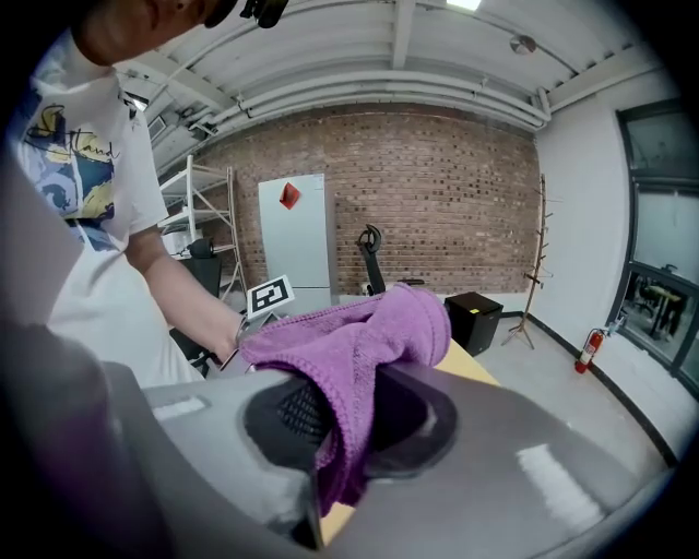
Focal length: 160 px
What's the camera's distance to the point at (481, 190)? around 55.1 inches
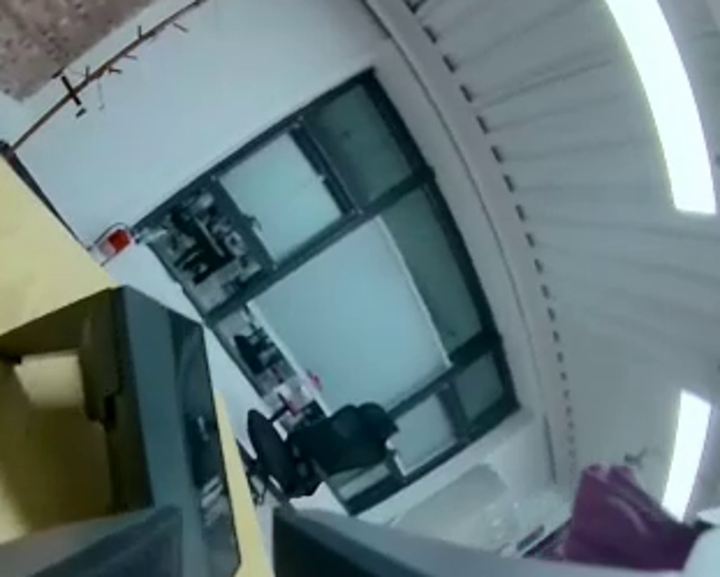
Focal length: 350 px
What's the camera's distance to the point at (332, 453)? around 82.9 inches
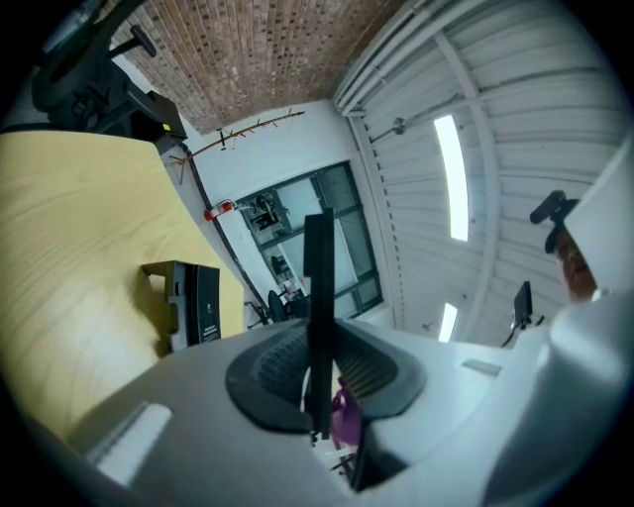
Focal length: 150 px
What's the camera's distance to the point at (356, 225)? around 118.9 inches
